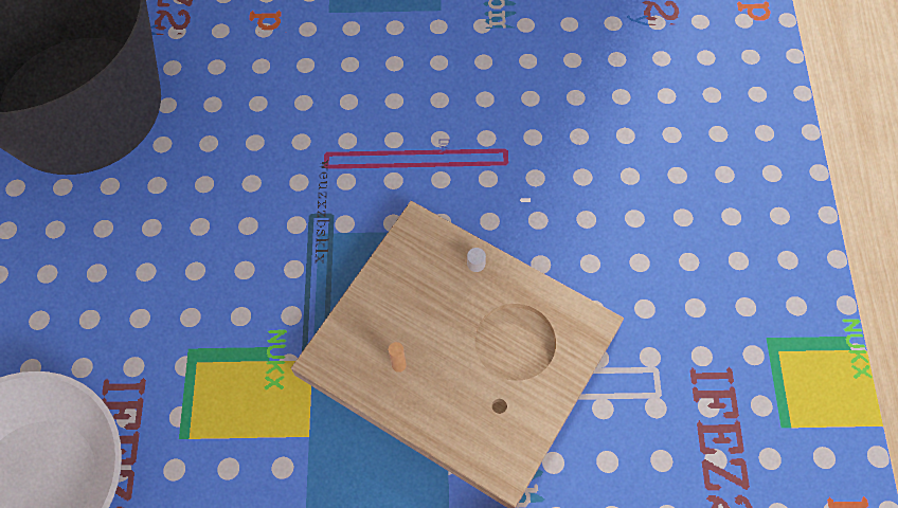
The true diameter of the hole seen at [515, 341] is 4.4cm.
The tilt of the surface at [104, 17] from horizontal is 79°.
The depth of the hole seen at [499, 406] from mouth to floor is 0.6cm.
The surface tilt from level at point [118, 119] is 79°.
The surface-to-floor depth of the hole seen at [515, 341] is 0.6cm.
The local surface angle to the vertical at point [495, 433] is 90°.
